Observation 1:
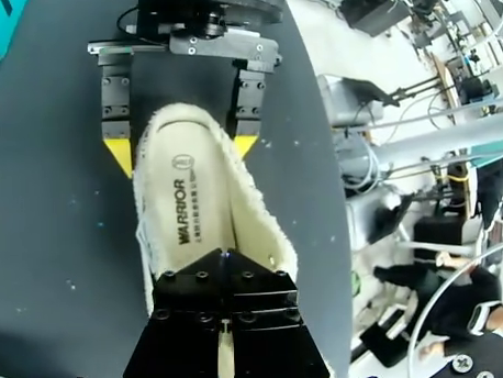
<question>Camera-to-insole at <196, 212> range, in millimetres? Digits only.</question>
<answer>162</answer>
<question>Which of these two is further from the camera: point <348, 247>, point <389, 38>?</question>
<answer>point <389, 38></answer>
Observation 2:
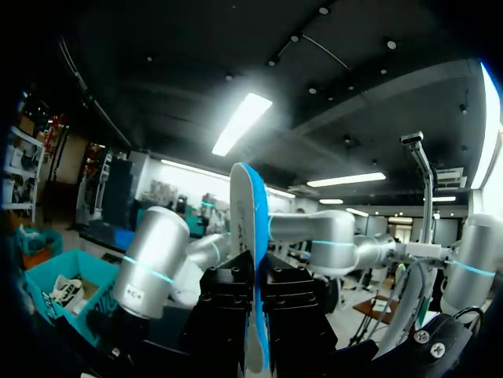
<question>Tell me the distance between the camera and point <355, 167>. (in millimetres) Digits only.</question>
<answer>3436</answer>
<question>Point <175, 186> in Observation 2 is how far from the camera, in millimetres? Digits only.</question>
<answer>4286</answer>
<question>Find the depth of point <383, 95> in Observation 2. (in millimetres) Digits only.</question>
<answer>1179</answer>
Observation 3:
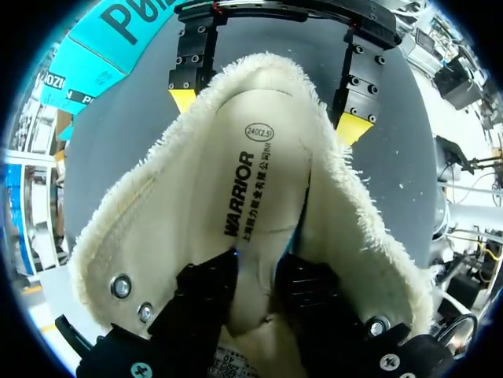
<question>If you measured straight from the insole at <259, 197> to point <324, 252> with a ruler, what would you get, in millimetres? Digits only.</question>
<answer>46</answer>
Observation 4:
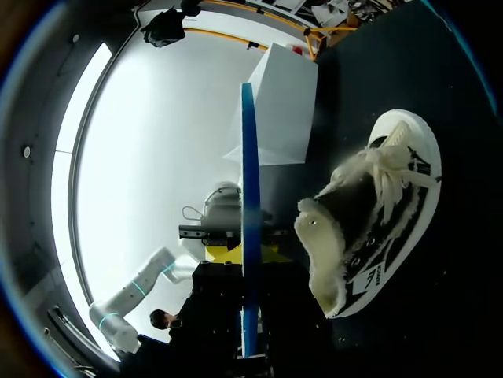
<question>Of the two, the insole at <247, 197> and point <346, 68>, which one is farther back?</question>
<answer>point <346, 68></answer>
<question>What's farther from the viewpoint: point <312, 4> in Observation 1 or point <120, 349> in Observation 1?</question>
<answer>point <312, 4> in Observation 1</answer>
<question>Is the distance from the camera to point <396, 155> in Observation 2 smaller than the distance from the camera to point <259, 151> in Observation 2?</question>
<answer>yes</answer>
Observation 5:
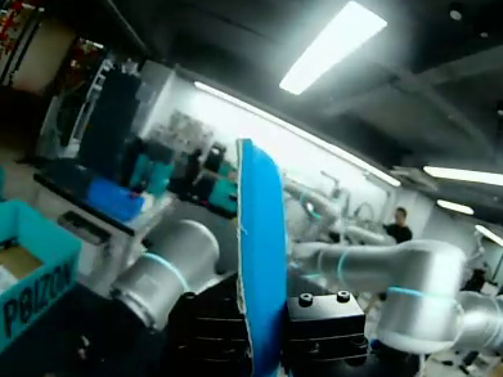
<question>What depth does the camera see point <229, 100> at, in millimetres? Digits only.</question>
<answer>4951</answer>
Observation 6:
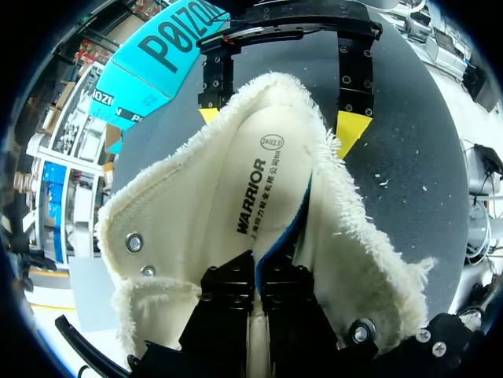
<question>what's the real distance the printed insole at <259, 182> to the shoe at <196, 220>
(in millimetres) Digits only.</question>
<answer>43</answer>
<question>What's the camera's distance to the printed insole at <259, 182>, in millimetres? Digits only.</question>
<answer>99</answer>
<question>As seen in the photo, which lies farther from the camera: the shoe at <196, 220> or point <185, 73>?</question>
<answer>point <185, 73></answer>
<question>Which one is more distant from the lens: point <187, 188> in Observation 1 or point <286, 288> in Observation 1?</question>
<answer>point <187, 188> in Observation 1</answer>
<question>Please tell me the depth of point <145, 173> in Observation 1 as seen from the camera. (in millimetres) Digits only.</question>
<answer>148</answer>
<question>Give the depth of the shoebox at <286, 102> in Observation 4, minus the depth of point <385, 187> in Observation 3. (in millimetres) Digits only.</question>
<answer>220</answer>
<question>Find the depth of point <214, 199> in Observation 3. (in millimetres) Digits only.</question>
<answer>96</answer>
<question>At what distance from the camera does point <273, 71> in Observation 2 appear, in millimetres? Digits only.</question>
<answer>1739</answer>
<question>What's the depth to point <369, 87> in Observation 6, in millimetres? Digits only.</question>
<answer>60</answer>
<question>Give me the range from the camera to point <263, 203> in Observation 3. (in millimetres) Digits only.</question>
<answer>94</answer>
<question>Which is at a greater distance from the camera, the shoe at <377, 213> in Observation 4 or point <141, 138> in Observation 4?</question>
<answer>point <141, 138> in Observation 4</answer>
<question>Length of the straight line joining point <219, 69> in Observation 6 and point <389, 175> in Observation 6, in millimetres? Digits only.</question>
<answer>144</answer>
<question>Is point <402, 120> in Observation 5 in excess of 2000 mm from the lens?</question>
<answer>yes</answer>
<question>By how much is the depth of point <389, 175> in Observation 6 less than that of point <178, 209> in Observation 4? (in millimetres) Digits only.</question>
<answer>1354</answer>
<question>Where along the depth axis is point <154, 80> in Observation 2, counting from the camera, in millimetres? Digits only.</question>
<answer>1988</answer>
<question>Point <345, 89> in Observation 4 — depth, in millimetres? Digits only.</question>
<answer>245</answer>
